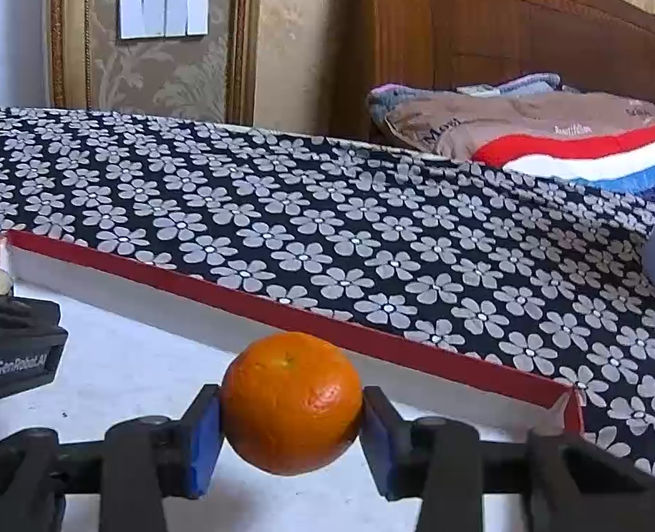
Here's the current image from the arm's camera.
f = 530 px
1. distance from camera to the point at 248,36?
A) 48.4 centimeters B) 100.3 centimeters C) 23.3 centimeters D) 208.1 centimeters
B)
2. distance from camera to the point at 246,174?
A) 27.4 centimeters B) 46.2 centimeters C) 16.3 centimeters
B)
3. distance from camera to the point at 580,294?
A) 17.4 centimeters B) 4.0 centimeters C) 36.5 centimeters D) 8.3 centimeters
C)
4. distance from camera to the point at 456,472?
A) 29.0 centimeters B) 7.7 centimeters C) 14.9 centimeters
B)
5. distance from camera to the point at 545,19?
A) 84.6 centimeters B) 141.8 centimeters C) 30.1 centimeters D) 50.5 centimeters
B)
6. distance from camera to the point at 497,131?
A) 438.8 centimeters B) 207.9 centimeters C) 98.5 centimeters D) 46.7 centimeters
C)
